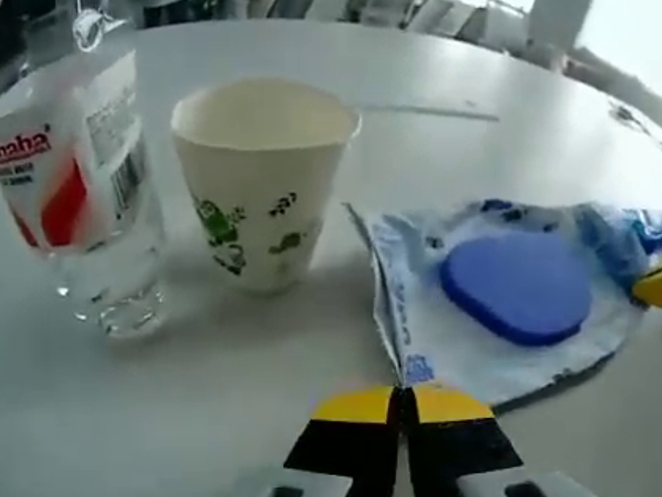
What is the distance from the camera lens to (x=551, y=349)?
0.14m

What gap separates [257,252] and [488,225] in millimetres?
148

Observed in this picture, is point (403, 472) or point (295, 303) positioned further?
point (295, 303)

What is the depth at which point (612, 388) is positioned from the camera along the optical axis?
12.7 centimetres

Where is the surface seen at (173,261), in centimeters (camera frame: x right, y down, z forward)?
(-8.5, 0.7, 16.6)

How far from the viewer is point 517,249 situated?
0.587 ft

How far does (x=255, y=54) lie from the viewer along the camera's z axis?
1.442ft

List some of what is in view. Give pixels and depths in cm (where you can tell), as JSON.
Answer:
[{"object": "red label", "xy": [67, 124]}, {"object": "round white table", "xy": [171, 424], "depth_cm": 11.0}]

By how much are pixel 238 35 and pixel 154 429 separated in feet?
2.15

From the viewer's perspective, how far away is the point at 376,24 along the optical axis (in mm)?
2531

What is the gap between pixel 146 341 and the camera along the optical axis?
5.25 inches

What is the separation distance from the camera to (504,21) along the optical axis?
1.59m

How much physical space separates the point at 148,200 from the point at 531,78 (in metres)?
0.90

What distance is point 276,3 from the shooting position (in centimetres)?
123.0

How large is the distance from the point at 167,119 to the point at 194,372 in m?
0.24

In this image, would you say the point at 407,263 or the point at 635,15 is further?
the point at 635,15

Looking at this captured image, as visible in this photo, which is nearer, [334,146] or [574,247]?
[334,146]

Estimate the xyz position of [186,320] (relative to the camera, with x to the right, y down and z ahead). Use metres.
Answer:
(-0.068, 0.033, 0.144)
